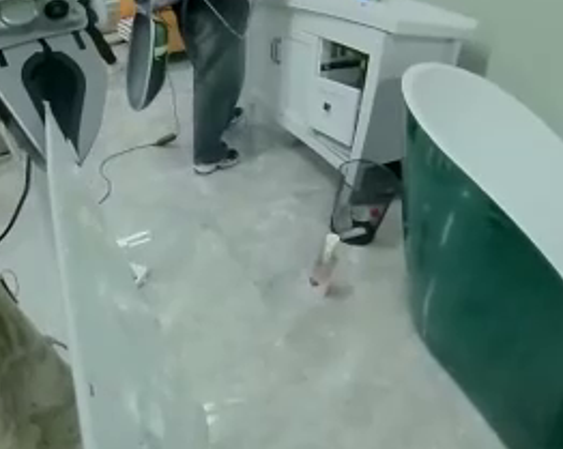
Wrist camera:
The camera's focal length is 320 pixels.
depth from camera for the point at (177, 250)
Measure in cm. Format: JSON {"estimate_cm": 131.0}
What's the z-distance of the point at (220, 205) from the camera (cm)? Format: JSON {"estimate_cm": 155.1}
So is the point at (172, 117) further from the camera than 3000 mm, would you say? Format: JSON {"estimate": false}
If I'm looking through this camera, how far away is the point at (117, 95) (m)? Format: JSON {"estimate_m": 2.615}
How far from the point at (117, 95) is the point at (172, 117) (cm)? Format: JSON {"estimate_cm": 81.6}
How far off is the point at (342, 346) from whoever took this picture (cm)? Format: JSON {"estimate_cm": 107.8}
